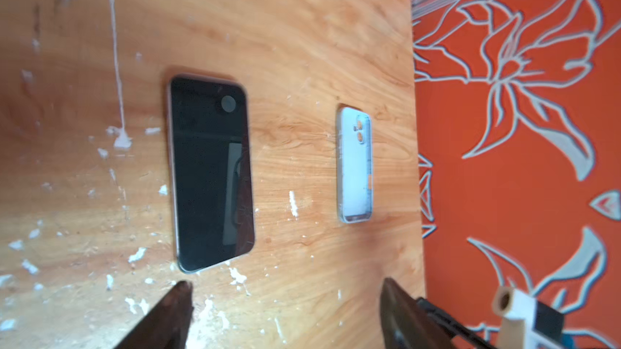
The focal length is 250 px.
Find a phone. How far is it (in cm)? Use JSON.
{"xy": [206, 118], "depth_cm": 20.8}
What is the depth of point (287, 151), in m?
0.277
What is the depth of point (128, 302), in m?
0.168
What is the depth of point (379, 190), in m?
0.409
